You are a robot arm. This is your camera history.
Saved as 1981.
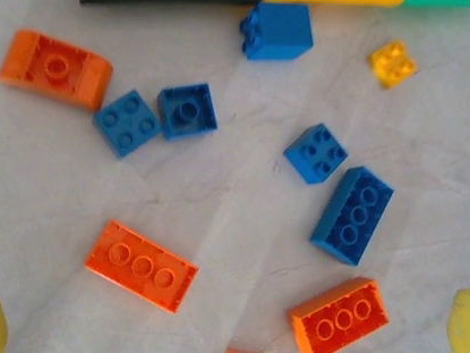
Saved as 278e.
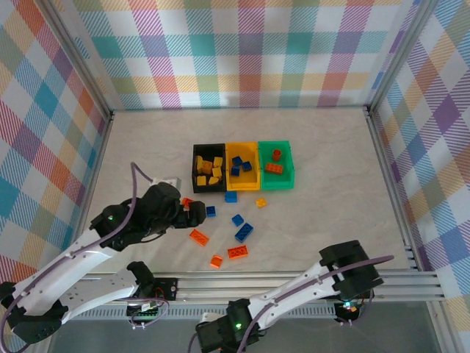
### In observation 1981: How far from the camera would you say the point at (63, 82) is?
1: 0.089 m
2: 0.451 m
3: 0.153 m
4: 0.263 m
4

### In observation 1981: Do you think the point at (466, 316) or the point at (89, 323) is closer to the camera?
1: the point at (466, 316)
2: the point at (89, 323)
1

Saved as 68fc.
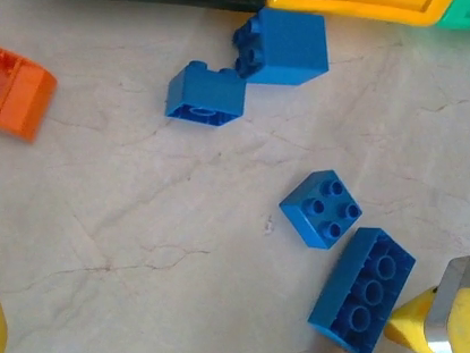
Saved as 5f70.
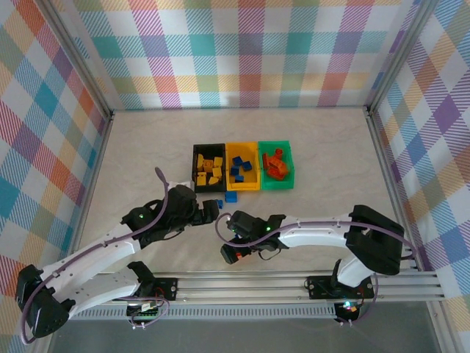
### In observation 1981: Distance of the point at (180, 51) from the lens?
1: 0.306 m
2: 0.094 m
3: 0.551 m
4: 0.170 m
1

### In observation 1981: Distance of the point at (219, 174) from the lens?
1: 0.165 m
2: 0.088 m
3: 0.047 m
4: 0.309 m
4

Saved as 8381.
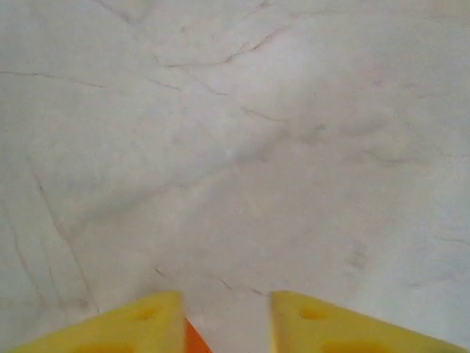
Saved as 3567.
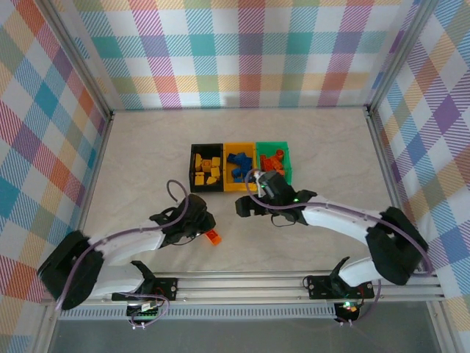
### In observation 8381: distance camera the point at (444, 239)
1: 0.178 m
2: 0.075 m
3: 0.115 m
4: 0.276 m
1

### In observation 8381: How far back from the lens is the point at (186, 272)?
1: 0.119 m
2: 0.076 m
1

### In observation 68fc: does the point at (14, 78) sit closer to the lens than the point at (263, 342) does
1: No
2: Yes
2

